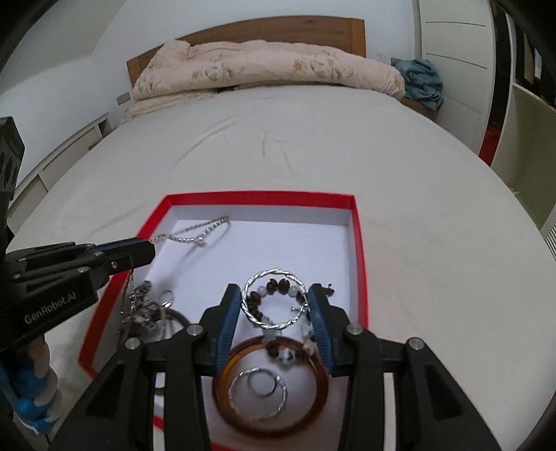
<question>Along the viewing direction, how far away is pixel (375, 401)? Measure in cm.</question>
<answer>Around 4.1 cm.</answer>
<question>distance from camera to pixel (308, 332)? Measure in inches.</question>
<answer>Around 5.3 in.</answer>
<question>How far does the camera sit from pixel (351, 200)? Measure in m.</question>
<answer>Around 0.174 m.</answer>
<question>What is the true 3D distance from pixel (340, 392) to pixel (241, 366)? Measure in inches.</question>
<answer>Around 2.7 in.</answer>
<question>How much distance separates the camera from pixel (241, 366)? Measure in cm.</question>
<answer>Around 12.3 cm.</answer>
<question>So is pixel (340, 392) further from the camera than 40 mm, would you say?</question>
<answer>Yes.</answer>
